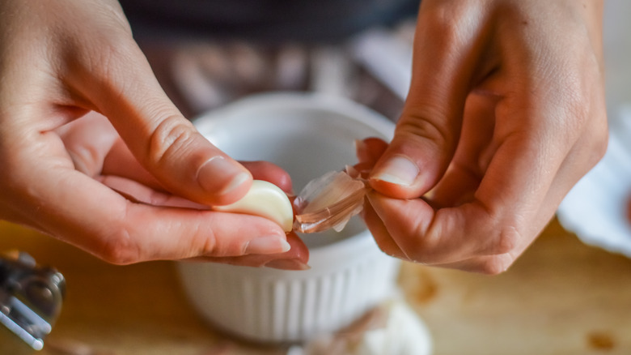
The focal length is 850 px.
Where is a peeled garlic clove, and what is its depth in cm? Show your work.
Location: (264, 204)
Edge pixels: (213, 206), (293, 210)
Size in the image = √((293 − 213)² + (210 − 206)²) = 80 px
Real size ≈ 2.3 cm
Distance = focal length × real size / size in the image = 850 × 2.3 / 80 = 24.4 cm
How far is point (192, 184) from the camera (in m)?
0.228
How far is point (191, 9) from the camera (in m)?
0.355
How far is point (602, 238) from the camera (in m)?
0.341
